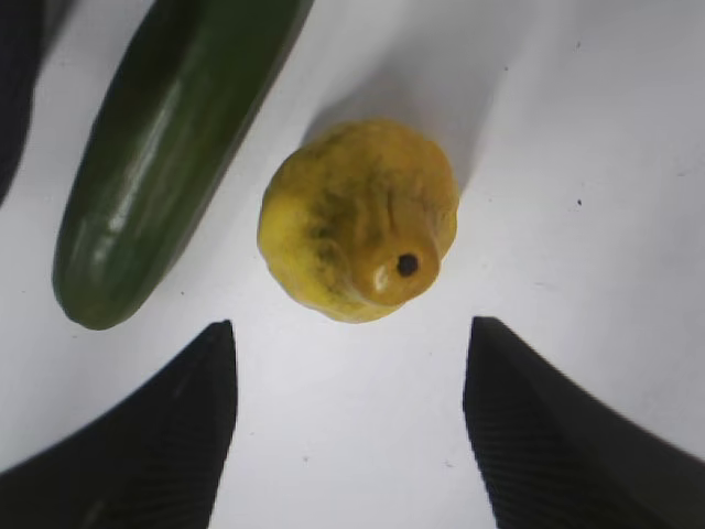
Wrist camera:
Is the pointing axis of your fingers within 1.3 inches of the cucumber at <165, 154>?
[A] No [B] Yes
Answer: A
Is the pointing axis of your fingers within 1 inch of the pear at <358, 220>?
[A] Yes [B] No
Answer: A
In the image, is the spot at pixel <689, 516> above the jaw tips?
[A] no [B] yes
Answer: A
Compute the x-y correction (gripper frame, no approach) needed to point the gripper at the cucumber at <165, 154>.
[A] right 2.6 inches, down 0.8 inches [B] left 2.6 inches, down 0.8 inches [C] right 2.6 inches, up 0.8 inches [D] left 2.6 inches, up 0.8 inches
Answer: D
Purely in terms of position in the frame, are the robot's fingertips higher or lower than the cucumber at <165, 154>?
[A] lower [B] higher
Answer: A
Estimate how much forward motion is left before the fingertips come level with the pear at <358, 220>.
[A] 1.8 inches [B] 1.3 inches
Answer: A
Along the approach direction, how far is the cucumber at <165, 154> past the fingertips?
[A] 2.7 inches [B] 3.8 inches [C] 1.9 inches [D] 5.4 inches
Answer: B
